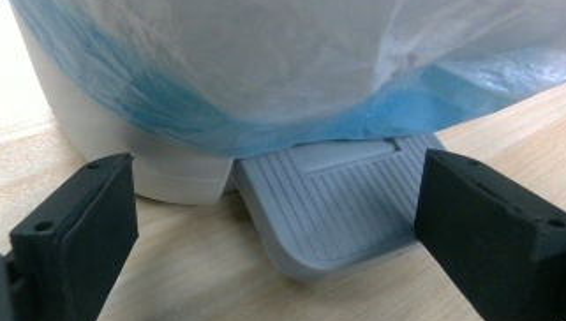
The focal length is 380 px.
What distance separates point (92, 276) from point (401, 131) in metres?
0.087

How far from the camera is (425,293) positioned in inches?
5.32

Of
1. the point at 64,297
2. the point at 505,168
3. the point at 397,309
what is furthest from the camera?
the point at 505,168

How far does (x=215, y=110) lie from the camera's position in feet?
0.260

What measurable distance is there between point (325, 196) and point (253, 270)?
39 mm

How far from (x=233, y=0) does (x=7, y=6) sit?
0.537 ft

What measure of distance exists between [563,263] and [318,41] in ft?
0.178

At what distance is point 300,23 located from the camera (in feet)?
0.208

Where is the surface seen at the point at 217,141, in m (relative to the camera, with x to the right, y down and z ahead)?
(-0.016, -0.005, 0.094)

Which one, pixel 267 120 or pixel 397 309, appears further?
pixel 397 309

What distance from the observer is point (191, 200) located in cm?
12.3

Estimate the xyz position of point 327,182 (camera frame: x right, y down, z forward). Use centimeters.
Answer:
(1.2, 0.6, 10.4)

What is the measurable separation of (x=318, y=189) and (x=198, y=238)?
1.80 inches

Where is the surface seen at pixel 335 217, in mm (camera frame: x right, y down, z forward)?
(13, 14, 99)

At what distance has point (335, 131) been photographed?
107 mm

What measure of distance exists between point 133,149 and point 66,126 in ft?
0.136

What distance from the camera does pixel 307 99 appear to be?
80 millimetres

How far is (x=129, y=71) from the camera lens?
0.074 m

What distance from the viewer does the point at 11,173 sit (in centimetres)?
11.7

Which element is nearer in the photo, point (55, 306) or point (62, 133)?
point (55, 306)

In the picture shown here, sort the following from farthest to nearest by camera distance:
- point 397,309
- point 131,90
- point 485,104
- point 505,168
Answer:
point 505,168 → point 397,309 → point 485,104 → point 131,90

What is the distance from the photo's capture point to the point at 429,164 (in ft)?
0.306
